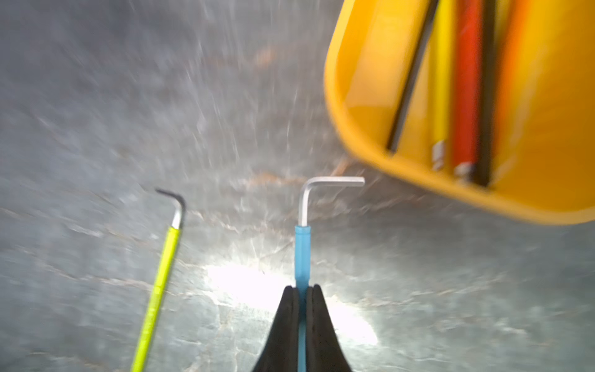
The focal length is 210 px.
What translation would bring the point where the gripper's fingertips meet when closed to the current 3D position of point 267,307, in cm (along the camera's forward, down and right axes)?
(7.3, 4.3, -2.5)

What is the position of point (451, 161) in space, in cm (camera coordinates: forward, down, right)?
(16.0, -1.5, 11.8)

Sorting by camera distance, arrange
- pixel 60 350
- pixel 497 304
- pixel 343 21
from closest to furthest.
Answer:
pixel 343 21 → pixel 497 304 → pixel 60 350

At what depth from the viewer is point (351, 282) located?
164 mm

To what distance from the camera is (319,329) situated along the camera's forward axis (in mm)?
68

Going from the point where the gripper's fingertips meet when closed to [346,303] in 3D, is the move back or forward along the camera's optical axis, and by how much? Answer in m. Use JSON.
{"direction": "forward", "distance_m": 0.069}

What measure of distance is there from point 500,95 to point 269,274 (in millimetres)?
221

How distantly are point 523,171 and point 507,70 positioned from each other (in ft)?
0.241

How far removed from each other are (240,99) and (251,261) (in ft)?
0.417

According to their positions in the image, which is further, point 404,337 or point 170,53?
point 170,53

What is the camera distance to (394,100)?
166 mm

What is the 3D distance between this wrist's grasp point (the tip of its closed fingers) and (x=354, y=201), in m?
0.093

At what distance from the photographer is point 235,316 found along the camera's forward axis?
0.169 metres

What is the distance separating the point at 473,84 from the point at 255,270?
0.215 metres

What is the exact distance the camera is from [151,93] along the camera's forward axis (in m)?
0.185

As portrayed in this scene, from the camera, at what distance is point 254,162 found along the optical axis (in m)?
0.175

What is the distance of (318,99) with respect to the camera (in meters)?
0.174

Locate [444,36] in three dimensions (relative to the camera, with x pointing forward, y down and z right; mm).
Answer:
(162, -106, 114)

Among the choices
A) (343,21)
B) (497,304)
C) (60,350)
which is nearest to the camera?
(343,21)

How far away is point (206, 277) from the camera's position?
173 millimetres

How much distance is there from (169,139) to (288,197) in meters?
0.114

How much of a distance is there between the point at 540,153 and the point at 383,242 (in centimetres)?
12.2

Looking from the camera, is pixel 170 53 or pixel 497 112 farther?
pixel 170 53

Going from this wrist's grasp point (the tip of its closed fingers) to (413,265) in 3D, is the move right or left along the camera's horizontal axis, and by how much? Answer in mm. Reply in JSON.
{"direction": "right", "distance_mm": 90}

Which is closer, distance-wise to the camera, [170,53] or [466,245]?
[466,245]

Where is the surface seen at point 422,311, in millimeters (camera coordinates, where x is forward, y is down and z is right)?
(160, 92, 96)

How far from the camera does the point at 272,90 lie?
177 millimetres
